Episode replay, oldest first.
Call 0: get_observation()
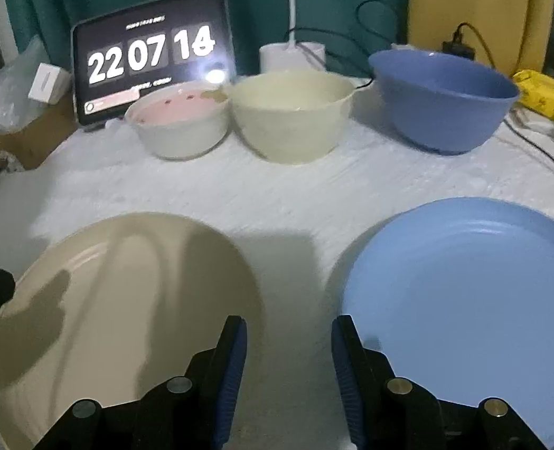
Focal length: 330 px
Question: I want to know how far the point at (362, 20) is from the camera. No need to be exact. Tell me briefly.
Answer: Somewhere near 408mm.

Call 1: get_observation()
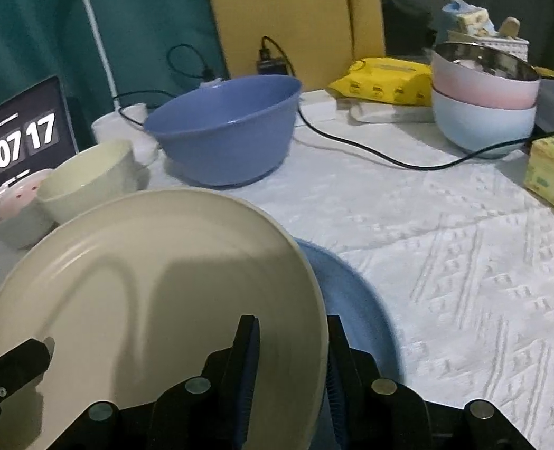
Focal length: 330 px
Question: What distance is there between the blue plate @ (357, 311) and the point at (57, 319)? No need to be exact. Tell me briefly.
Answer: That's roughly 168mm.

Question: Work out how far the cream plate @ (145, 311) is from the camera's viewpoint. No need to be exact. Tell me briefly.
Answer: I'd estimate 158mm.

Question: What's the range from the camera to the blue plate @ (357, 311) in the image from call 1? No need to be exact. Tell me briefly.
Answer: Somewhere near 157mm.

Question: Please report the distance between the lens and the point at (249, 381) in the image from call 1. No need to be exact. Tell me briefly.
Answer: Estimated at 88mm.

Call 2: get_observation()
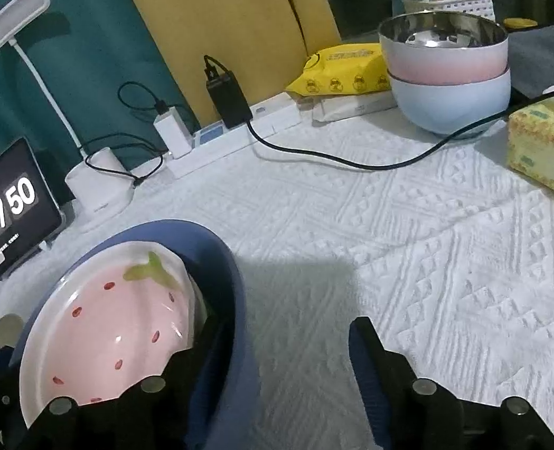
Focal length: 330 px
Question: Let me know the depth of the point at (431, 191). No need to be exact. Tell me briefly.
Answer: That's 232mm.

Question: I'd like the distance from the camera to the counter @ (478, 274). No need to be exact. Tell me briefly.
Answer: It's about 167mm away.

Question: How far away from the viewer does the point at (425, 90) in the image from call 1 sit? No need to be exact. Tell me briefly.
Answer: Approximately 354mm.

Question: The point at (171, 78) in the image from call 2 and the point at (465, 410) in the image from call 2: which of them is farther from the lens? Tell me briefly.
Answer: I'd go with the point at (171, 78) in the image from call 2.

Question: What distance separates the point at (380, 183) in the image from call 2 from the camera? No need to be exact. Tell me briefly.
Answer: Looks like 262mm.

